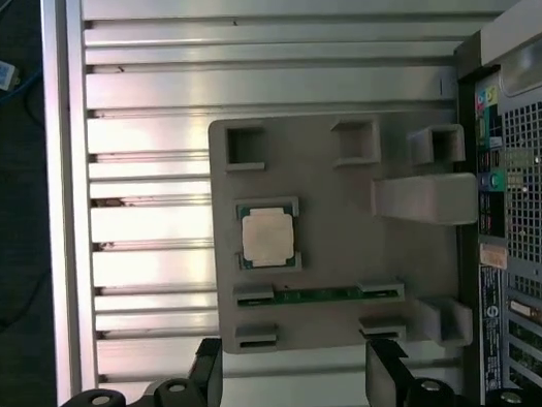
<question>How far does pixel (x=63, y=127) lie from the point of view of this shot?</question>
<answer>Close to 0.360 meters.</answer>
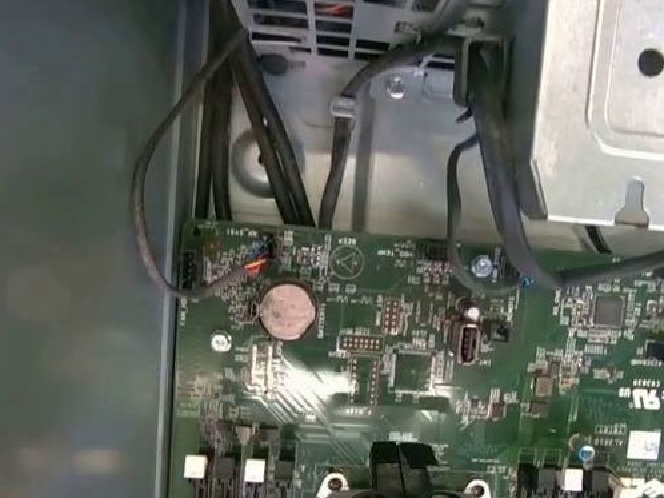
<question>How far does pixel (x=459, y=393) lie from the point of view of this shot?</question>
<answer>Close to 0.201 meters.</answer>
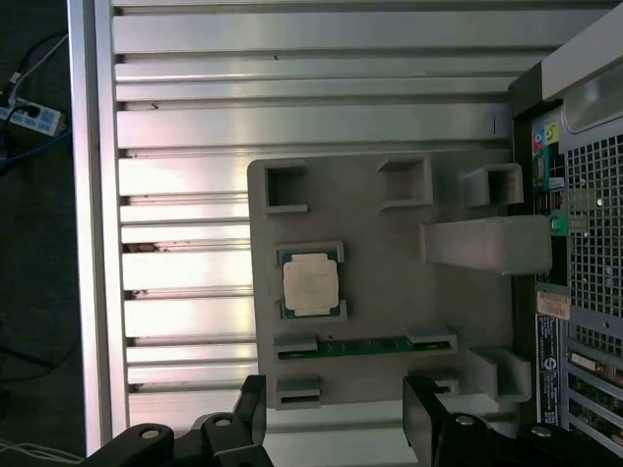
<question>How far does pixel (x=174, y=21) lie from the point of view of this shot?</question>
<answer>Close to 0.327 meters.</answer>
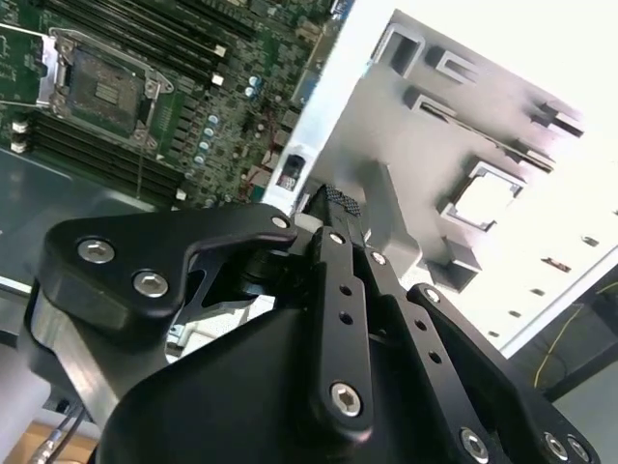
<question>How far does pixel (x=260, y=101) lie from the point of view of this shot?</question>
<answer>Close to 0.327 meters.</answer>
